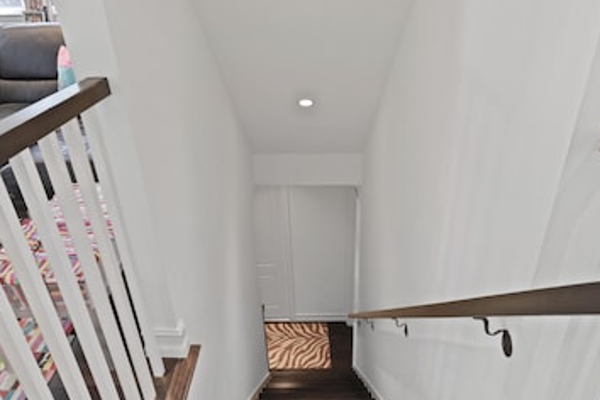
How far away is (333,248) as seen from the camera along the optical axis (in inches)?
218

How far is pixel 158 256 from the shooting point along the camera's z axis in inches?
70.4

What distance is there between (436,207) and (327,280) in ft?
12.7

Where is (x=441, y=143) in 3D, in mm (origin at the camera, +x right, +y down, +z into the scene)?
(496, -193, 1848)

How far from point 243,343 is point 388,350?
1.02 m

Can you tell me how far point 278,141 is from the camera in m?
3.93

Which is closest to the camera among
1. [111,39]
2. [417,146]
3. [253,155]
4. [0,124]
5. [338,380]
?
[0,124]

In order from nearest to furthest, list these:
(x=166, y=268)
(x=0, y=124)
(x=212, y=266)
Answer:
1. (x=0, y=124)
2. (x=166, y=268)
3. (x=212, y=266)

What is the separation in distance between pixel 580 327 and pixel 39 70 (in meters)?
4.10

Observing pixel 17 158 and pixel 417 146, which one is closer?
pixel 17 158

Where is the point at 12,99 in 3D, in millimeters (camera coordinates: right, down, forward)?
(-2097, -718, 4062)

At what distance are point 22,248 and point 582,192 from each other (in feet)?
3.88

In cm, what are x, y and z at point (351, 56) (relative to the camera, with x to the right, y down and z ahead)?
(27, -73, 280)

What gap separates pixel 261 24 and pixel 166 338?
150 cm

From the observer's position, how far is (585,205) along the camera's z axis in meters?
1.12

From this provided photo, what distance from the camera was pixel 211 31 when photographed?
2.62 meters

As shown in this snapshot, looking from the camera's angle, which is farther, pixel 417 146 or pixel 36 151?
pixel 36 151

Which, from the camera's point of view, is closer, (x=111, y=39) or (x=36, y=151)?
(x=111, y=39)

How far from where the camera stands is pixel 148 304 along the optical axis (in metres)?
1.88

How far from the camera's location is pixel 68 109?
1.30m

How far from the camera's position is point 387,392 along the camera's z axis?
344 centimetres

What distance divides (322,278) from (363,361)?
1172 mm

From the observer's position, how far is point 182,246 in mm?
2078
